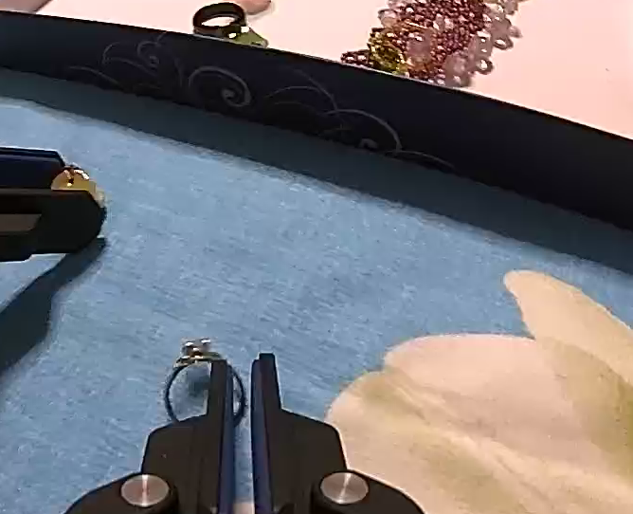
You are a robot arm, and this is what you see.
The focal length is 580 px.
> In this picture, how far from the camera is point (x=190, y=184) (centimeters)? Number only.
17.4
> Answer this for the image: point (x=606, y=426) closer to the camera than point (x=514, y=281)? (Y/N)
Y
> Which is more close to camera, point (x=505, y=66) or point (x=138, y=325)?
point (x=138, y=325)
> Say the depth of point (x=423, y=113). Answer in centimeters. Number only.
16.1
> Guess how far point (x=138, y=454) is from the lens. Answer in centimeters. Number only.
12.2
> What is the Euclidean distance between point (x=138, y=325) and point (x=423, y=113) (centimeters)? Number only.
9.7
